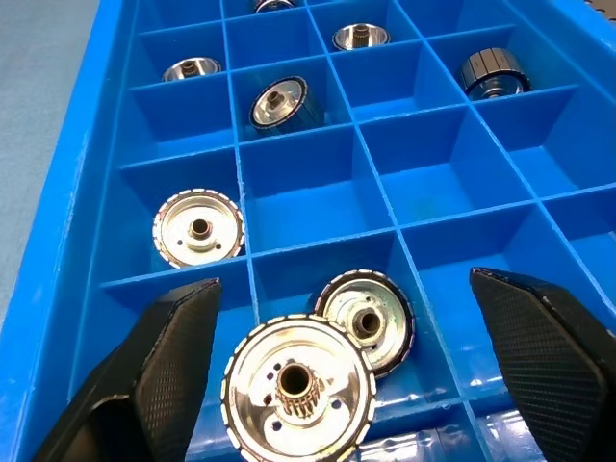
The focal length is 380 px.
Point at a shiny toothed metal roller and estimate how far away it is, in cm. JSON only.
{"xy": [285, 108], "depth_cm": 20.1}
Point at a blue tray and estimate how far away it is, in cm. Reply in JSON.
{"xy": [422, 183], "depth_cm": 20.1}
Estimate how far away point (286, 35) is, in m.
0.248
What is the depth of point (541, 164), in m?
0.201
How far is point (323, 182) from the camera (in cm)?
20.1
